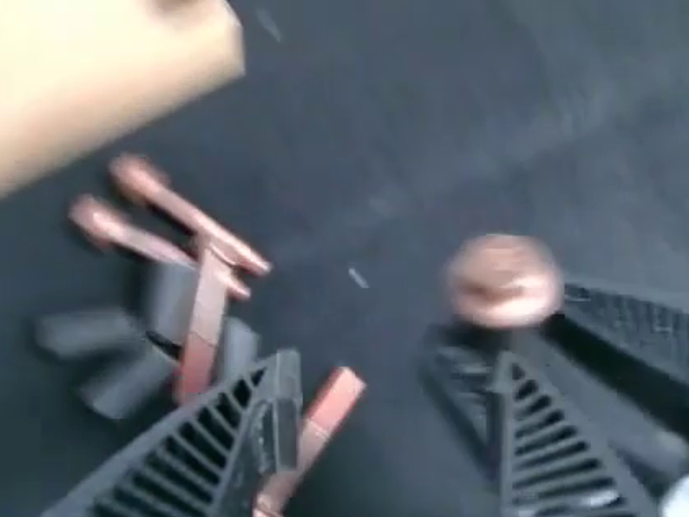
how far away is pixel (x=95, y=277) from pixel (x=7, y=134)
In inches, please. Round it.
That's roughly 3 inches.
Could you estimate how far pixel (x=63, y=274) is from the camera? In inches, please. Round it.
That's 14 inches.
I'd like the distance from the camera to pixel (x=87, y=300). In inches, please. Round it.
It's 13 inches away.
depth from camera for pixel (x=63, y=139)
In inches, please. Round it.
Pixel (x=63, y=139) sits about 14 inches away.
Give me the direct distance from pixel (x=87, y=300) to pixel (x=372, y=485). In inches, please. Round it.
6 inches or so.
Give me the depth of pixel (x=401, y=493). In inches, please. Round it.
Estimated at 12 inches.
